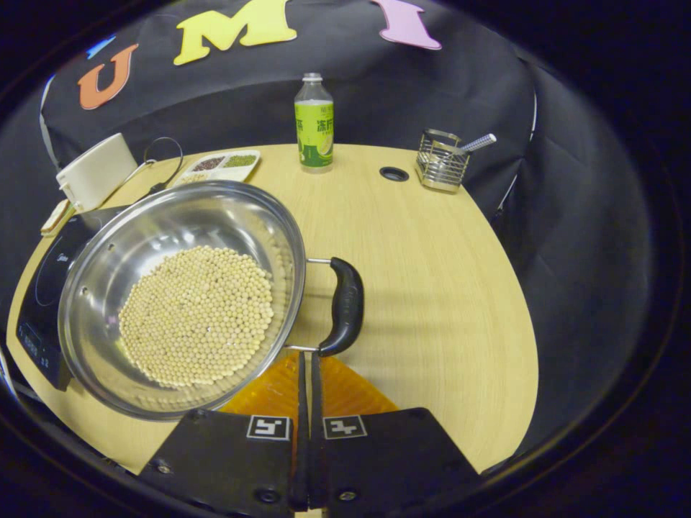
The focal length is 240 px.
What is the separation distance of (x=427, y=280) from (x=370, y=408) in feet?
0.629

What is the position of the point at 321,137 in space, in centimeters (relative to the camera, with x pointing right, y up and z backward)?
(-3.0, 22.6, -33.0)

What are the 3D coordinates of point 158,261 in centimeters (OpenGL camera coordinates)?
(-21.7, -0.2, -20.7)

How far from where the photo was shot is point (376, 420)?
2.53 inches

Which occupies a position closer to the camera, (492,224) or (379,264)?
(379,264)

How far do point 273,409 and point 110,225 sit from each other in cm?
28.6

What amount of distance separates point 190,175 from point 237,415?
0.475 meters

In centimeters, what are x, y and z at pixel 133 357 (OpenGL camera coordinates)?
(-20.0, -11.2, -13.3)

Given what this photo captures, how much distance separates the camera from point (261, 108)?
472mm

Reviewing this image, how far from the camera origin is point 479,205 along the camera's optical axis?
2.399 feet

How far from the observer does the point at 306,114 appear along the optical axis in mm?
294

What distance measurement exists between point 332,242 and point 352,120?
19.02 inches

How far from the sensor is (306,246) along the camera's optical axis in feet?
0.888

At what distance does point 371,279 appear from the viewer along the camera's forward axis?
0.801 feet

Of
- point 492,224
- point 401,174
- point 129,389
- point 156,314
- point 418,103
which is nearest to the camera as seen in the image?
point 129,389

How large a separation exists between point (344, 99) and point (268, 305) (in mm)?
605

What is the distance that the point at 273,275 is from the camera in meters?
0.209

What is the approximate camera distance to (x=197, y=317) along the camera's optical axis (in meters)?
0.180

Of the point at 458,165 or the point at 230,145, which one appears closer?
the point at 458,165

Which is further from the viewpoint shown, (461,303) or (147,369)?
(461,303)

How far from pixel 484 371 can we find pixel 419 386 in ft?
0.250

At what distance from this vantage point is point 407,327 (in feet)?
0.686

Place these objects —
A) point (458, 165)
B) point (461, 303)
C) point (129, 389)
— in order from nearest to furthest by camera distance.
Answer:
1. point (129, 389)
2. point (461, 303)
3. point (458, 165)
